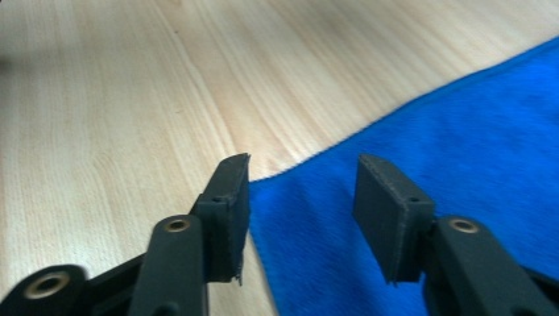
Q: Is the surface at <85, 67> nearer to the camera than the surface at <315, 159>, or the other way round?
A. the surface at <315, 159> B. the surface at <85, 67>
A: A. the surface at <315, 159>
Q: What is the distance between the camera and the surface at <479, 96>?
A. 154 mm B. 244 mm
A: A. 154 mm
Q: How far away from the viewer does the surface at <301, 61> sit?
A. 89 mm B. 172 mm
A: B. 172 mm
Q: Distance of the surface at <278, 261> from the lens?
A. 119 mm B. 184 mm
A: A. 119 mm
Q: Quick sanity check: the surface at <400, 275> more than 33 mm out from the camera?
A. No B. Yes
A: B. Yes
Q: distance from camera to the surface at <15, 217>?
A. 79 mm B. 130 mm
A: B. 130 mm
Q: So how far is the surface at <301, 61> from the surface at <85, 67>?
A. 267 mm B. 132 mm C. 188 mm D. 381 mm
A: B. 132 mm
